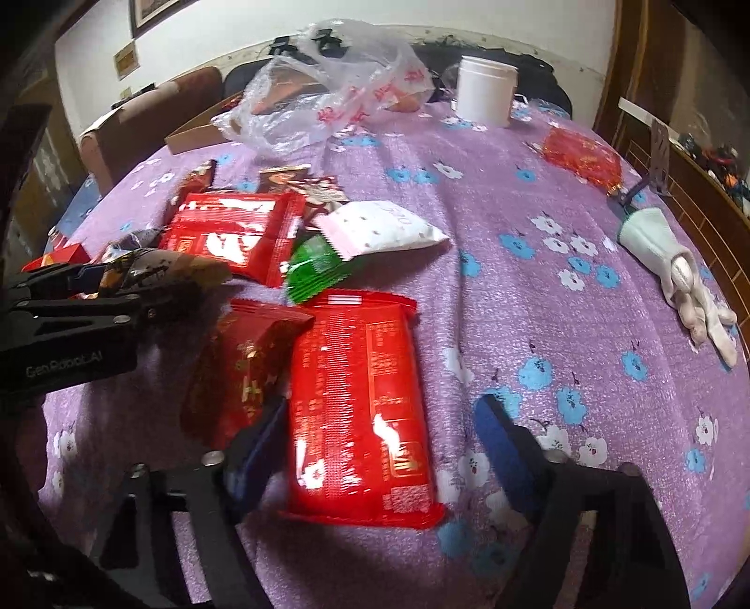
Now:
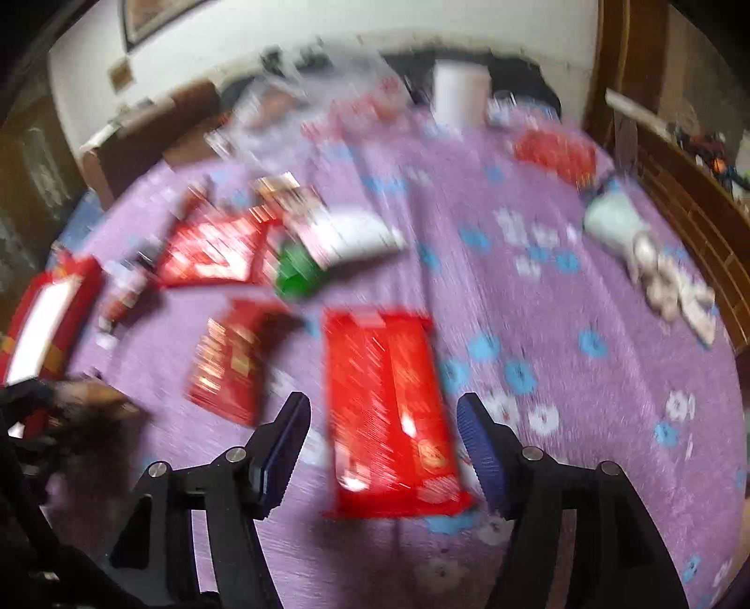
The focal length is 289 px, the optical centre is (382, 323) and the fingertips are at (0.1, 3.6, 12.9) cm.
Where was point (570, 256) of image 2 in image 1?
[609, 270]
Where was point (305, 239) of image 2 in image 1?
[327, 232]
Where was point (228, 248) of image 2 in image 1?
[231, 237]
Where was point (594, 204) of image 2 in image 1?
[629, 218]
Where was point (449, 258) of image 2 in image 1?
[490, 264]
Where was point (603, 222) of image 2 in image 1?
[640, 238]
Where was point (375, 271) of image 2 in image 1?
[409, 274]
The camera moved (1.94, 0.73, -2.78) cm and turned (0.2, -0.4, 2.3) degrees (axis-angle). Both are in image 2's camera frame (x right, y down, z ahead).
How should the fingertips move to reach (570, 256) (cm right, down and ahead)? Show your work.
Match in image 1: (609, 270)
Lens distortion: too large to triangulate
Depth by eye ≈ 19.4 cm
Right of the camera ≈ 15.2 cm
Down from the camera ≈ -5.4 cm
From the fingertips = (right, down, depth) - fingertips = (15.2, -5.4, 19.4) - (0.1, 3.6, 12.9) = (15.1, -9.0, 6.5) cm
Is that point where the fingertips would close? no
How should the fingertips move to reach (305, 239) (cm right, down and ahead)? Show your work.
Match in image 1: (327, 232)
Lens distortion: too large to triangulate
Depth by eye ≈ 18.3 cm
Right of the camera ≈ -5.2 cm
Down from the camera ≈ -5.6 cm
From the fingertips = (right, down, depth) - fingertips = (-5.2, -5.6, 18.3) - (0.1, 3.6, 12.9) = (-5.3, -9.2, 5.4) cm
Is that point where the fingertips would close? no
